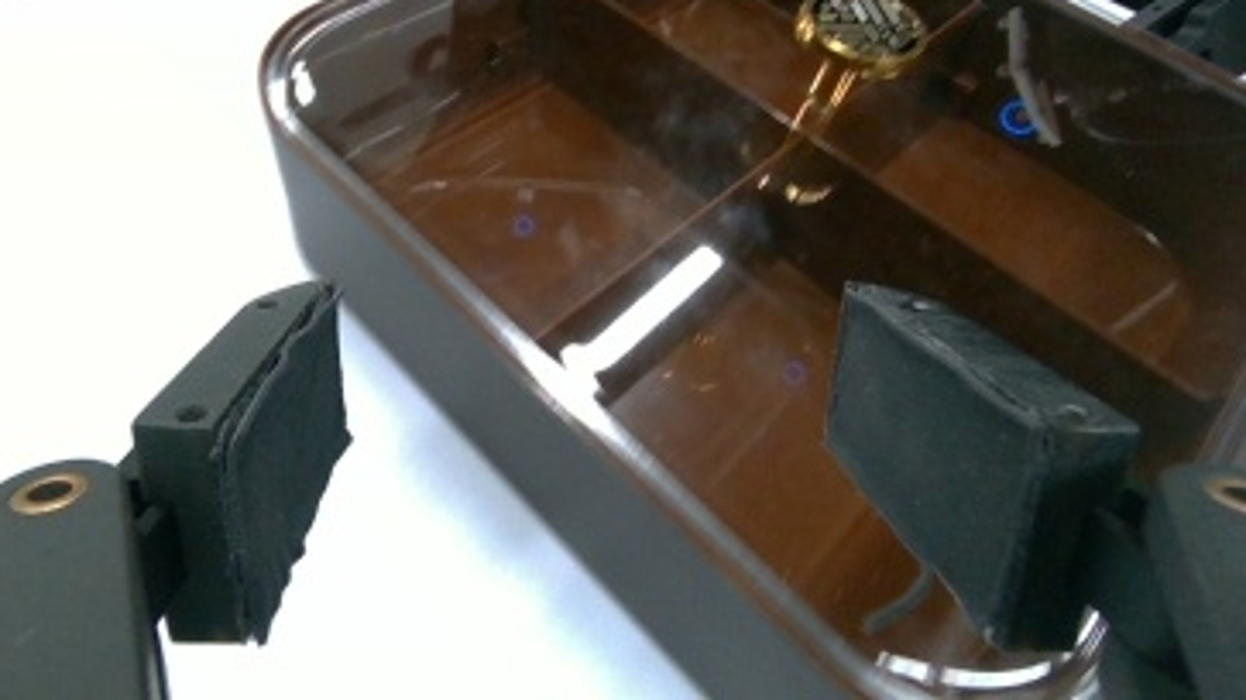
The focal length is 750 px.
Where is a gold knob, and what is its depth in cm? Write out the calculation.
Pixel: (863, 22)
Endpoints: (805, 0), (919, 57)
Span in pixels = √((919 − 805)² + (57 − 0)²) = 127 px
Real span ≈ 3.2 cm
Distance from the camera = focal length × real span ÷ span in pixels = 750 × 3.2 ÷ 127 = 18.9 cm
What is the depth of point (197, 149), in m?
0.276
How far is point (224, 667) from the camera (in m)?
0.179
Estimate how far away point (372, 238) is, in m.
0.186
